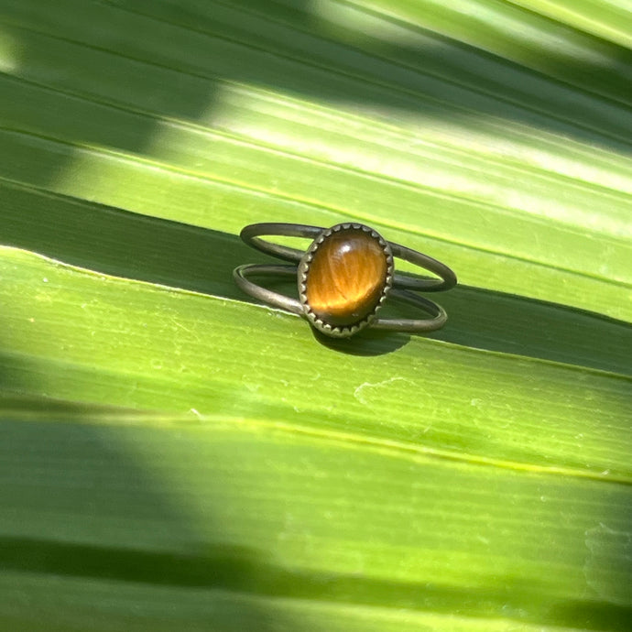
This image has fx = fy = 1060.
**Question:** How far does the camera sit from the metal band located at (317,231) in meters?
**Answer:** 0.099

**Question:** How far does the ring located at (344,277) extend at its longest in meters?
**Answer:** 0.020

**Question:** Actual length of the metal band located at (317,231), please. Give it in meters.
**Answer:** 0.021

